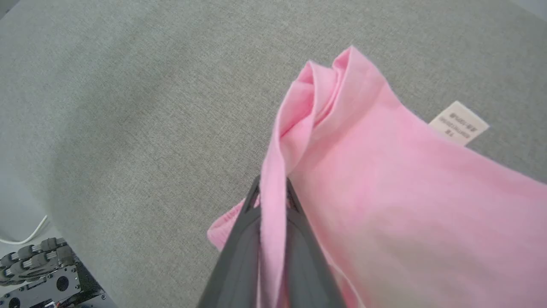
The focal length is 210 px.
Which sits further from the lens, pixel x=468, y=20 or the garment at x=384, y=179?
(A) pixel x=468, y=20
(B) the garment at x=384, y=179
Answer: A
distance pixel x=328, y=36 and the garment at x=384, y=179
(A) 6.2 cm
(B) 12.6 cm
Answer: B
Pixel x=328, y=36 and pixel x=242, y=167: which is further from the camera?
(A) pixel x=242, y=167
(B) pixel x=328, y=36
Answer: B
Depth reading at pixel x=411, y=170?
(A) 13.4 cm
(B) 6.3 cm
(C) 9.2 cm
Answer: A
Give me the depth of pixel x=508, y=81.
(A) 16.4 cm
(B) 27.9 cm
(C) 9.7 cm
Answer: A
Determine whether pixel x=77, y=151 is positioned at a distance of less than 31 cm from the camera.
(A) Yes
(B) No
Answer: A
From the camera, how far is pixel x=458, y=19?
(A) 11.8 cm
(B) 29.6 cm
(C) 18.7 cm
Answer: C
